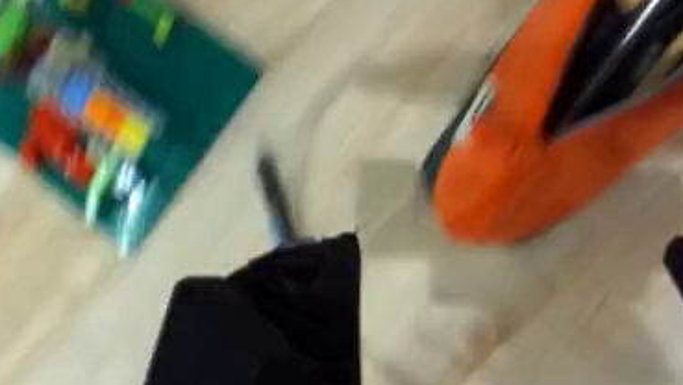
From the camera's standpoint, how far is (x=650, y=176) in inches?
15.40

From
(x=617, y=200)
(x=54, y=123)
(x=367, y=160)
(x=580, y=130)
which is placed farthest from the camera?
(x=54, y=123)

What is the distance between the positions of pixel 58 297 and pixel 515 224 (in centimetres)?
32.0

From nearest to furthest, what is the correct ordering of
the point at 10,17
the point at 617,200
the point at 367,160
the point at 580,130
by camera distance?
1. the point at 580,130
2. the point at 10,17
3. the point at 617,200
4. the point at 367,160

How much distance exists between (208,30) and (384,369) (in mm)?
247

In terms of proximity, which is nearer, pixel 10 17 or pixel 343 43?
pixel 10 17

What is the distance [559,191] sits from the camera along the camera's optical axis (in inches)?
13.48

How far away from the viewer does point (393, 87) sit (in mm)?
422

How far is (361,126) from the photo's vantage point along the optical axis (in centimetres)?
42.7

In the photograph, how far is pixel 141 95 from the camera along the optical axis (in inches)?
17.89

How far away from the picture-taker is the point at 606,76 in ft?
1.15

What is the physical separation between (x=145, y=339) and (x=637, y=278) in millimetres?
322

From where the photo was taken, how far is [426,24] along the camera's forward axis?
417 millimetres

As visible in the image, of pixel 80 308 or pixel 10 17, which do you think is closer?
pixel 10 17

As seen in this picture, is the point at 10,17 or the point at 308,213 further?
the point at 308,213

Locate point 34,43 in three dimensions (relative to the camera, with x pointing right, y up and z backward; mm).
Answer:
(-173, 84, -388)

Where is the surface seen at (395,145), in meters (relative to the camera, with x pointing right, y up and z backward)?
(0.034, 0.030, -0.423)

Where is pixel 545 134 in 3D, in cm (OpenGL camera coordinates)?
(9.7, 2.8, -31.9)

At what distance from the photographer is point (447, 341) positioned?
0.42 metres

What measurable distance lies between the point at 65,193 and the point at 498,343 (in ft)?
1.01

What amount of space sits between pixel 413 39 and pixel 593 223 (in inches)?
6.15

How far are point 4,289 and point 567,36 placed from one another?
1.351 feet

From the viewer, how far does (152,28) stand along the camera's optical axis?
1.479 feet
